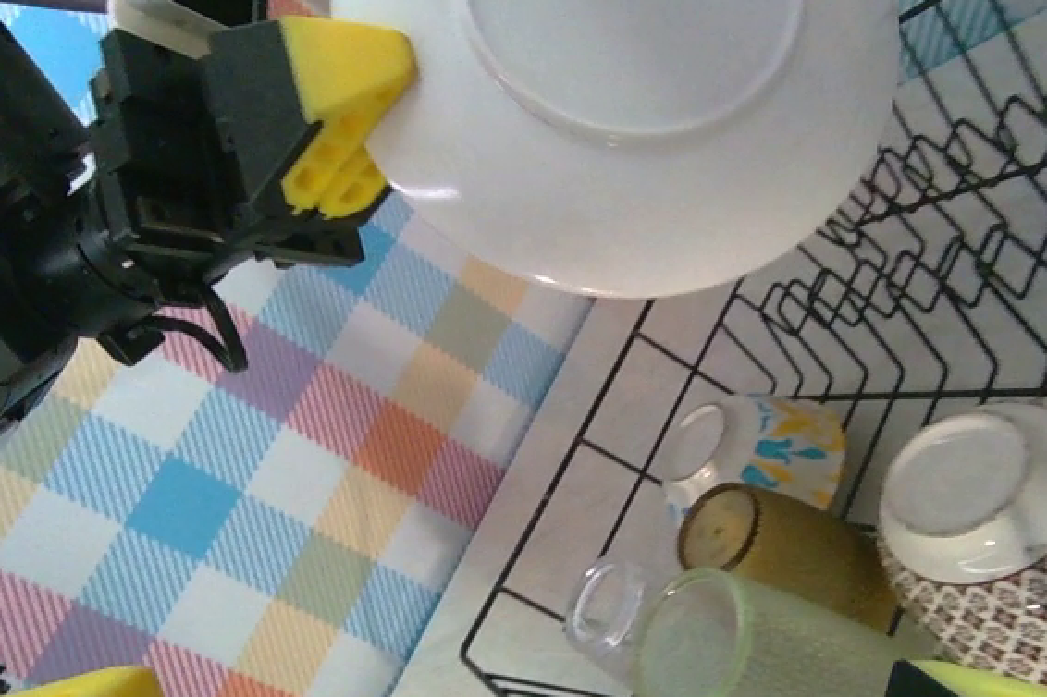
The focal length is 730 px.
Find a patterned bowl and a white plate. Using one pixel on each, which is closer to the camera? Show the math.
Patterned bowl: pixel (1016, 623), depth ≈ 24.2 cm
White plate: pixel (605, 137), depth ≈ 21.7 cm
Depths: 21.7 < 24.2
Closer to the camera: white plate
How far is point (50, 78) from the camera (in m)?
0.718
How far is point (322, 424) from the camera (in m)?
0.845
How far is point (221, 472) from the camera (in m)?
0.798
